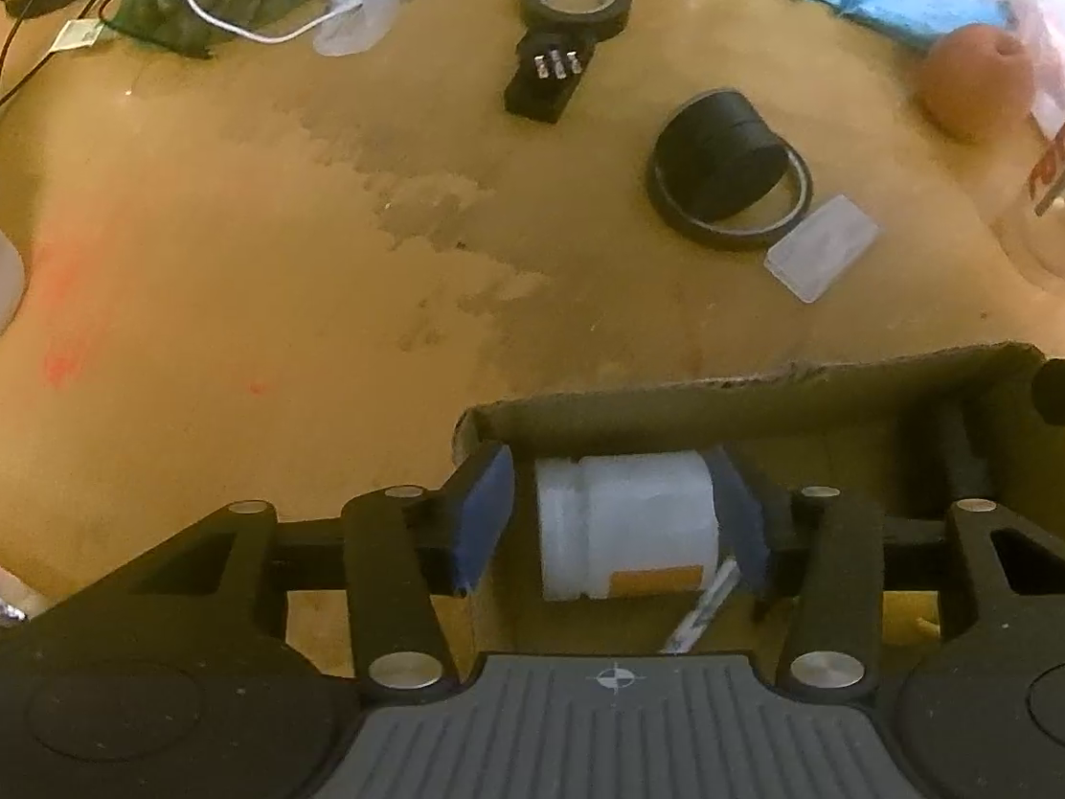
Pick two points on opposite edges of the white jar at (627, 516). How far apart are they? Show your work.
Real size ≈ 4.3 cm
Endpoints: (624, 455), (631, 577)
Size in the image = √((631 - 624)² + (577 - 455)²) = 122 px
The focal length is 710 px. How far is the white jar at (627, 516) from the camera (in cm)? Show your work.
Depth = focal length × real size / size in the image = 710 × 4.3 / 122 = 25.0 cm
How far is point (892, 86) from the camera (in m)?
0.44
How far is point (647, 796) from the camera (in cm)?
4.3
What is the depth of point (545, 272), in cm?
34.2
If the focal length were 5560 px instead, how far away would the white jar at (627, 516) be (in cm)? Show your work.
Depth = focal length × real size / size in the image = 5560 × 4.3 / 122 = 196.0 cm
